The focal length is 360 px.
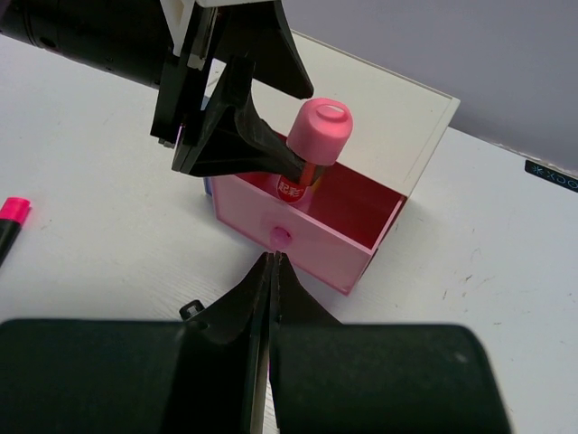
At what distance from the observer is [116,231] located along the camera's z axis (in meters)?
0.423

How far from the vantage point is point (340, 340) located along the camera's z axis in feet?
0.107

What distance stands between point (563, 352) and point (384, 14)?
538mm

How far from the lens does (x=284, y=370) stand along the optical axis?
0.103ft

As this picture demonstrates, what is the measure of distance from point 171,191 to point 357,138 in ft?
0.860

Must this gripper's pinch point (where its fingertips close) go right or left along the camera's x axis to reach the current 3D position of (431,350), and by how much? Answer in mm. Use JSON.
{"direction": "right", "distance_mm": 19}

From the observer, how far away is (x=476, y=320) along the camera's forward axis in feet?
1.331

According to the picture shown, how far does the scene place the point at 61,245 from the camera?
0.404 metres

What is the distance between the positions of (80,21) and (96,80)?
0.510 metres

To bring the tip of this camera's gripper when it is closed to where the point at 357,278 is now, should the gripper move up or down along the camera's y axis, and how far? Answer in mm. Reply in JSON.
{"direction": "down", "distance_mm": 28}

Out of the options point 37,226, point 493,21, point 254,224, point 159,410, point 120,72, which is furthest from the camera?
point 493,21

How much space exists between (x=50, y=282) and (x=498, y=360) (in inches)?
19.43

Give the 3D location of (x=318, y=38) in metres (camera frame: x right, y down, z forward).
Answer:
(0.054, -0.340, 0.650)

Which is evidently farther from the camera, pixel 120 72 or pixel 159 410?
pixel 120 72

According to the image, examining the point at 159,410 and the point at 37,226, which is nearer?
the point at 159,410

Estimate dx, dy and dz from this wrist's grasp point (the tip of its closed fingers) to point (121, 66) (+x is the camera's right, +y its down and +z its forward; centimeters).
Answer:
(-7.6, -9.3, 2.1)

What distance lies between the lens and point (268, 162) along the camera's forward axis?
23.0 cm

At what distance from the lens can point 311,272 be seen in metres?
0.322

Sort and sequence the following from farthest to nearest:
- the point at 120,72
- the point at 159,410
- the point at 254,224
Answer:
1. the point at 254,224
2. the point at 120,72
3. the point at 159,410

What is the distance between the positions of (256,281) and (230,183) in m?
0.194

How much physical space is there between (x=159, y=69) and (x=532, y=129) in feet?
2.091

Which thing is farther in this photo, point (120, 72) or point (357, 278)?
point (357, 278)

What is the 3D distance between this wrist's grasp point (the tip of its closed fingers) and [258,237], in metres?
0.184

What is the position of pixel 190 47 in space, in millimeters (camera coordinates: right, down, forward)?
(-41, -73, 146)

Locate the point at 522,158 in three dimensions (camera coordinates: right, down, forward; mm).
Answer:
(391, -107, 587)

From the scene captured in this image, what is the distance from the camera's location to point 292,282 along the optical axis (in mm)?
109

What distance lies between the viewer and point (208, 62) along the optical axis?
7.28 inches
